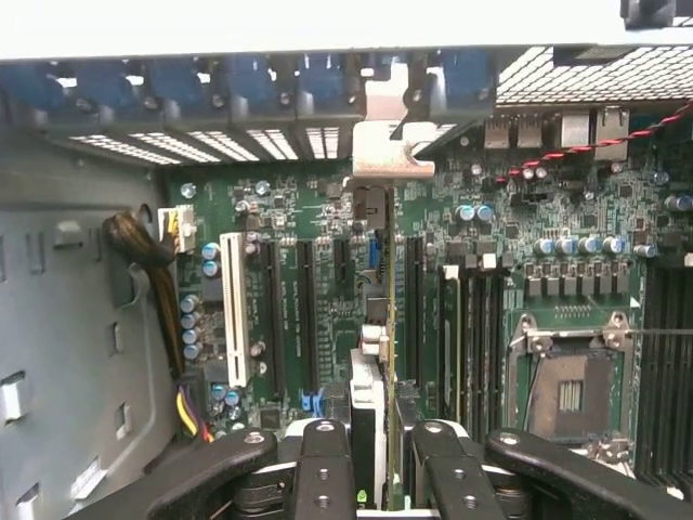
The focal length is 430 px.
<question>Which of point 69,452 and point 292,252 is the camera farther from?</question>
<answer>Point 292,252.</answer>
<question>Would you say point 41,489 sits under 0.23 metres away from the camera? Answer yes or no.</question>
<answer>yes</answer>
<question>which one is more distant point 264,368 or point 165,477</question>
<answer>It would be point 264,368.</answer>
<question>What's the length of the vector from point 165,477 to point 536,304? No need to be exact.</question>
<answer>Roughly 0.22 metres.</answer>
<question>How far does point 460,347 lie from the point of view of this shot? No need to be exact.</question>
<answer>It's 0.25 metres away.</answer>
